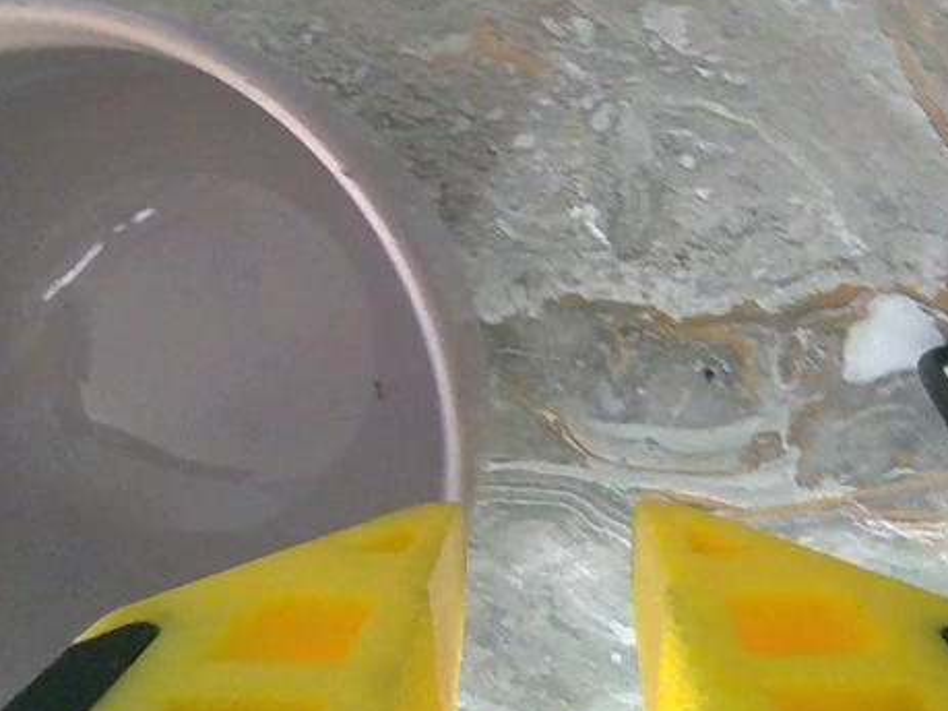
Q: Distance from the end of the fingers to the bowl near (176, 335), please. No need to be exact.
A: 0.11 m.
